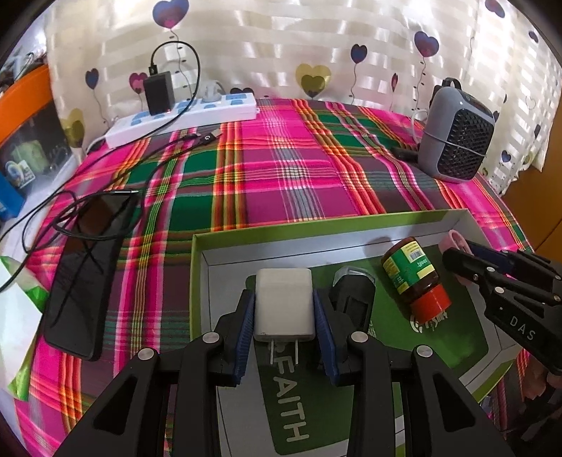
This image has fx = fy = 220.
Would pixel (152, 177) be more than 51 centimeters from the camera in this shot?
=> no
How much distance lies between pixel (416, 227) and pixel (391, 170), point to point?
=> about 9.9 centimeters
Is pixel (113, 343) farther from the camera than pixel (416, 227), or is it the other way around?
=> pixel (416, 227)
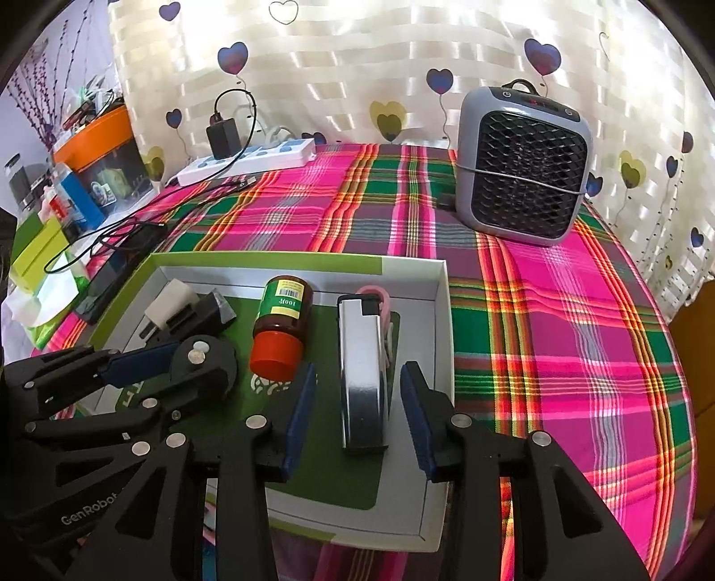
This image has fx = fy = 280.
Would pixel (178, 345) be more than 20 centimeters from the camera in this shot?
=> no
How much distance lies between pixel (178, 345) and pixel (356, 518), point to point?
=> about 13.9 centimeters
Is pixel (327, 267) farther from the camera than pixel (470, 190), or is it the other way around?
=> pixel (470, 190)
